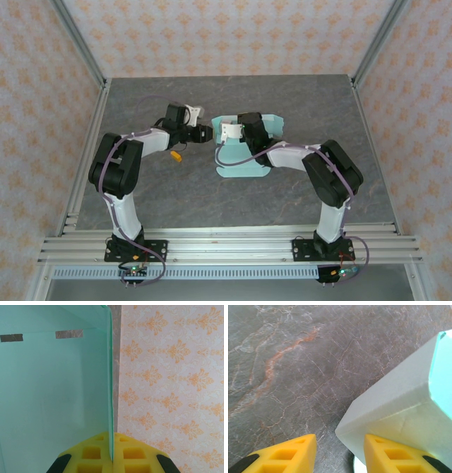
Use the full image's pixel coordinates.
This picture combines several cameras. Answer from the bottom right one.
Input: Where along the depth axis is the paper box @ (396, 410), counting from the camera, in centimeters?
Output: Around 6.6 centimeters.
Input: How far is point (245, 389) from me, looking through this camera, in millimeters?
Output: Close to 116 millimeters.
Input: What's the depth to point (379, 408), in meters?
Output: Roughly 0.076 meters.
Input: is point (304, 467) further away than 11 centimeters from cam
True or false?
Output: False
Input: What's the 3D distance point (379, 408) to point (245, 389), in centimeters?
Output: Best guess: 11.0 centimeters.
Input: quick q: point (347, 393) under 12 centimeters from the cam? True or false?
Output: False
